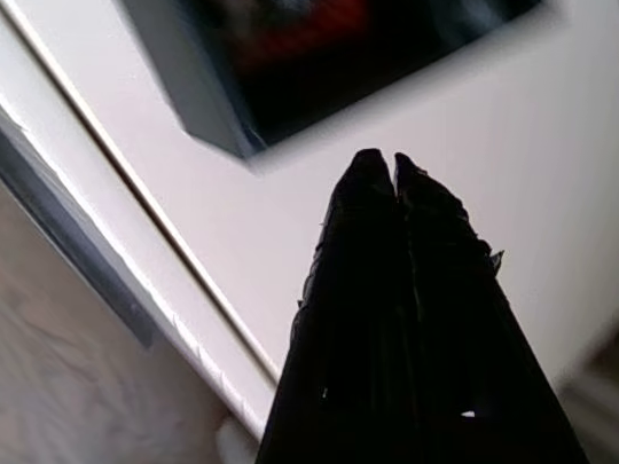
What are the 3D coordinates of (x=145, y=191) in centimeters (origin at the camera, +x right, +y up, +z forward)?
(-8.8, 2.2, 40.0)

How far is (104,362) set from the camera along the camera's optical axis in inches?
31.61

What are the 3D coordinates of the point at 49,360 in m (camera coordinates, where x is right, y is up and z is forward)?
(-0.268, -0.133, 0.768)

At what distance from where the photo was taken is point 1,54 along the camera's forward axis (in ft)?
1.13

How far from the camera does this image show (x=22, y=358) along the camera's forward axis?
2.468ft

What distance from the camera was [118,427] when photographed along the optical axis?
834 millimetres

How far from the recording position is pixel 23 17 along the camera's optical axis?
342 mm

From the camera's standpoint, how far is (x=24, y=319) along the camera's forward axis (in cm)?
74.1

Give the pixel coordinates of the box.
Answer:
[157,39]

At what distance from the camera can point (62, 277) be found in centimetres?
75.2

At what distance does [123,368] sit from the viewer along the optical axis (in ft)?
2.68
